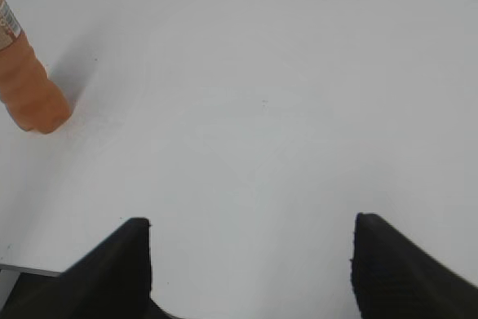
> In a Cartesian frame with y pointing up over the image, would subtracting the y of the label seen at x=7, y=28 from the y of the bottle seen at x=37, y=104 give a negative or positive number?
Negative.
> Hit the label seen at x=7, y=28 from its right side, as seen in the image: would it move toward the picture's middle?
No.
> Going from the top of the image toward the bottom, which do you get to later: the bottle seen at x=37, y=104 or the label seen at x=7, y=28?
The bottle.
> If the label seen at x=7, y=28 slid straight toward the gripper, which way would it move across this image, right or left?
Right.
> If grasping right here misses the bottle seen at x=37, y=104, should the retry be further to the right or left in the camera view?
Left.
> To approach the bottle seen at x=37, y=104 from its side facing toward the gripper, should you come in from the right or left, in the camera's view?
Right.
